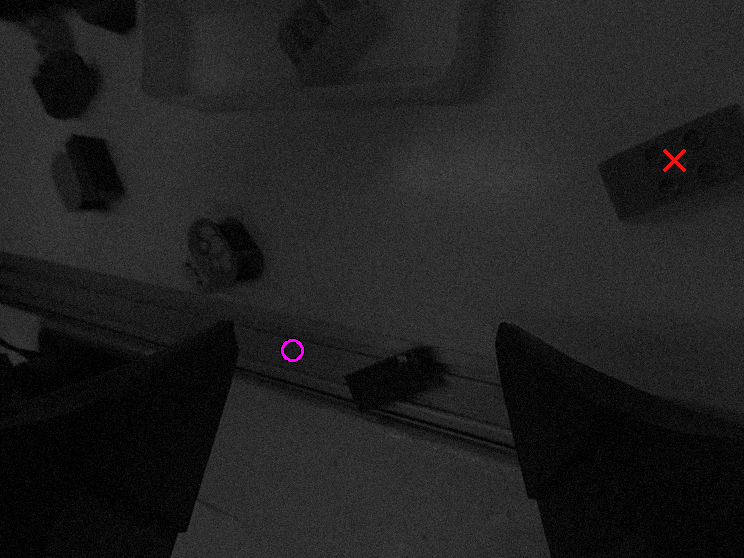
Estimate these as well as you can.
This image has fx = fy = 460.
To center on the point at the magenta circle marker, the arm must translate left.
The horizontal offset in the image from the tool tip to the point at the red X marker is 13.8 centimeters to the right.
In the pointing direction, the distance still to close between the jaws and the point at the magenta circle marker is 12.0 centimeters.
